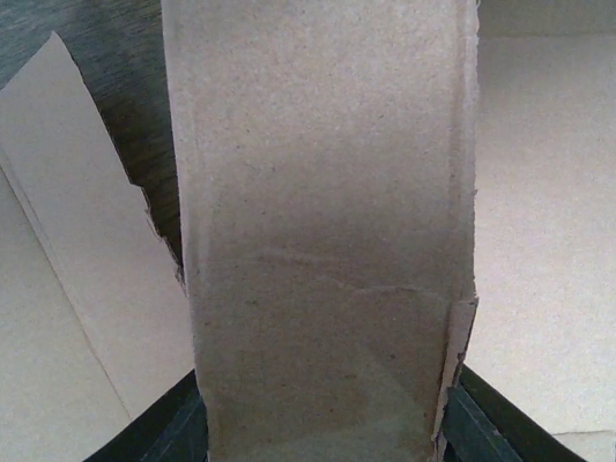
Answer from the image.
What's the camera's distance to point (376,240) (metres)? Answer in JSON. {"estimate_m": 0.072}
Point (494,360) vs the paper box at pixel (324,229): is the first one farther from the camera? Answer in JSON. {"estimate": true}
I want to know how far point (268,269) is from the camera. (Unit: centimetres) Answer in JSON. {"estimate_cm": 7.3}
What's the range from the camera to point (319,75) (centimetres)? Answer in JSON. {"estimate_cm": 6.6}
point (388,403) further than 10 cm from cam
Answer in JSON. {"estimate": false}
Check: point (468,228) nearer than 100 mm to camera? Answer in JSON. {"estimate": true}
